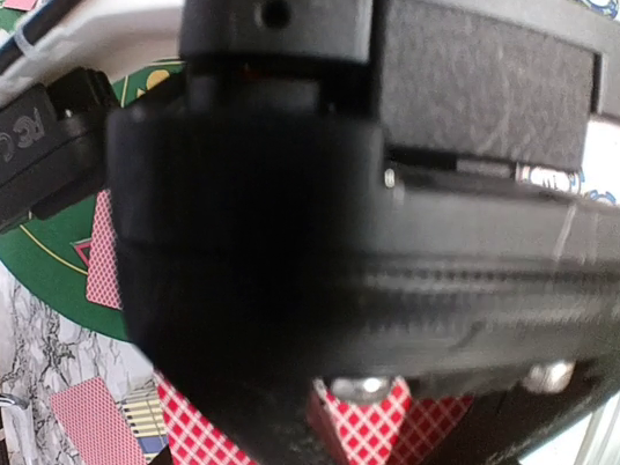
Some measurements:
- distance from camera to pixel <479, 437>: 2 inches
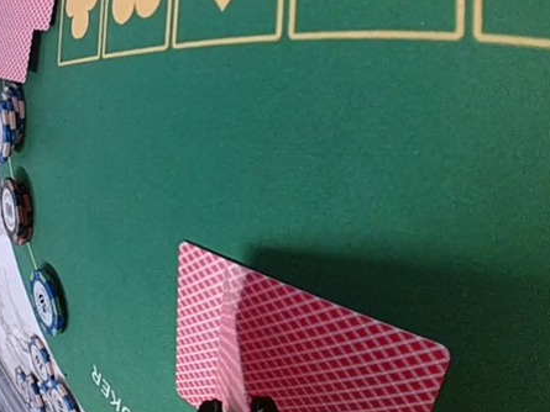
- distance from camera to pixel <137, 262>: 6 inches
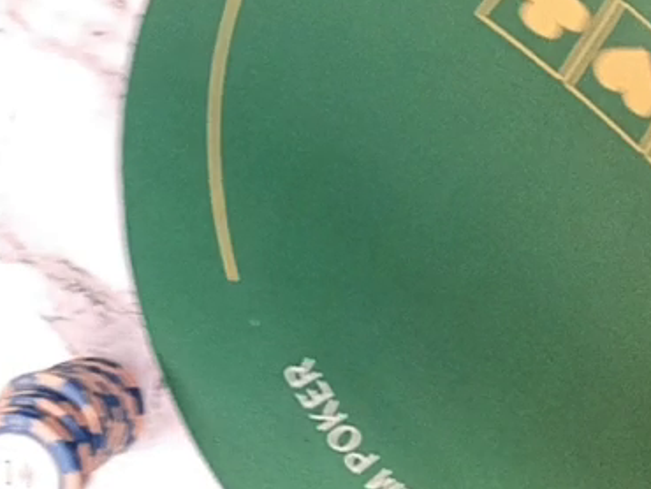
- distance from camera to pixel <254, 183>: 9 inches
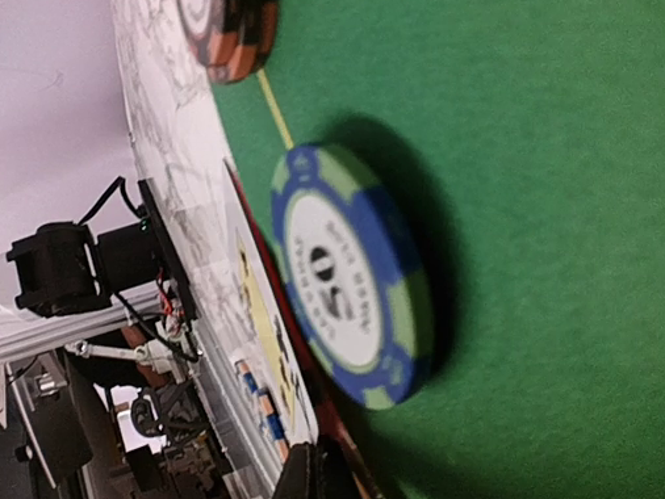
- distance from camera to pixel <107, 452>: 133 inches
